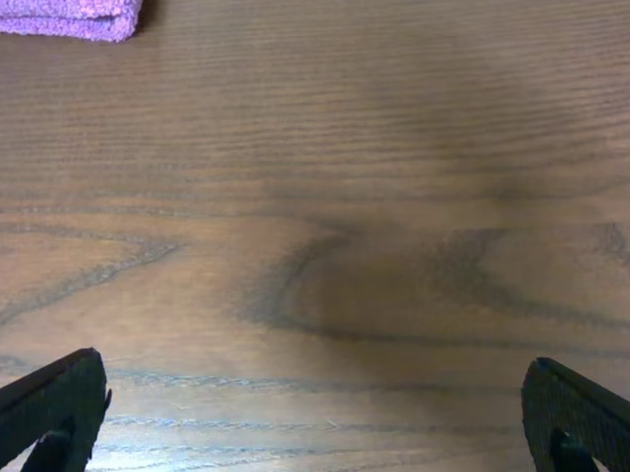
Query: How much space is there between your fingertips and the purple cloth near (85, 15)? Answer in cm. Number only.
Result: 23.4
